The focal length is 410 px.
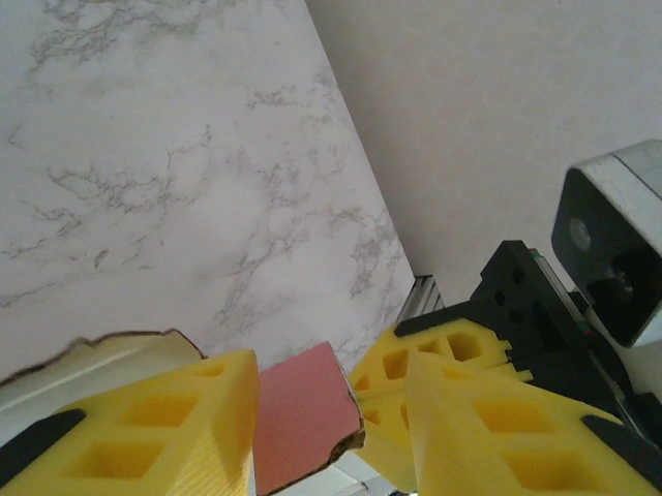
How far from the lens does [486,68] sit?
0.54 meters

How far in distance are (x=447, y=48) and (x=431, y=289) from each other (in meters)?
0.41

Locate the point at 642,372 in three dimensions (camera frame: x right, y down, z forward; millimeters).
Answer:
(101, 41, 130)

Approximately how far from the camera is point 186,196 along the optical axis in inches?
13.41

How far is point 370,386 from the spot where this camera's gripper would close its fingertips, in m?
0.05

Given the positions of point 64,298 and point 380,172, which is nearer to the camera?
point 64,298

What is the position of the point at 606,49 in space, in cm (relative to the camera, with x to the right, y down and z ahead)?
(32.8, -23.4, 47.4)

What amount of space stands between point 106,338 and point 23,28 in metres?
0.21

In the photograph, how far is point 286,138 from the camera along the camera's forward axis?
0.46 meters

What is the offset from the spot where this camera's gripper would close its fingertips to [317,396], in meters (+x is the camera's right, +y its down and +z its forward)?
(-0.004, 0.007, 0.003)

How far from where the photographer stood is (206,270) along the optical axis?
346 millimetres

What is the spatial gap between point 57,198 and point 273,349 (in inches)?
8.92

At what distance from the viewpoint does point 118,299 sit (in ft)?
0.92

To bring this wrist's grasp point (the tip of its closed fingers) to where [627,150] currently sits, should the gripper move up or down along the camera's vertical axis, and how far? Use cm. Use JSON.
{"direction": "up", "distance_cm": 5.5}

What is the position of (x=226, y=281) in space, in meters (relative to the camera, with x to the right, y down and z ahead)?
(-0.093, 0.032, 0.362)

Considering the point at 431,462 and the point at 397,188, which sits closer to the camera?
the point at 431,462

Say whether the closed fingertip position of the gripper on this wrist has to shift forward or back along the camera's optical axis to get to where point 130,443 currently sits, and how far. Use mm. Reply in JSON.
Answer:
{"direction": "back", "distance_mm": 37}

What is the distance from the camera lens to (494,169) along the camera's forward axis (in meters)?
0.61

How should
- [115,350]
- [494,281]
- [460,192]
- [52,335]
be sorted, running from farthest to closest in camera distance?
[460,192] → [115,350] → [52,335] → [494,281]

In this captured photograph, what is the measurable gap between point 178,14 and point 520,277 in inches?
14.37

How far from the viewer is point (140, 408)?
6.9 cm

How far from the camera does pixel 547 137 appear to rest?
0.55m

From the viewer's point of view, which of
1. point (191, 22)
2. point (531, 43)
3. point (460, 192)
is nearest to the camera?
point (191, 22)

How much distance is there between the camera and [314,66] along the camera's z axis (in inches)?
20.93

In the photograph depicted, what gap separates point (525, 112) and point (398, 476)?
0.55m

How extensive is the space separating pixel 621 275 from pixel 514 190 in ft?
1.82

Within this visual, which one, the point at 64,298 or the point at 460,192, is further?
the point at 460,192
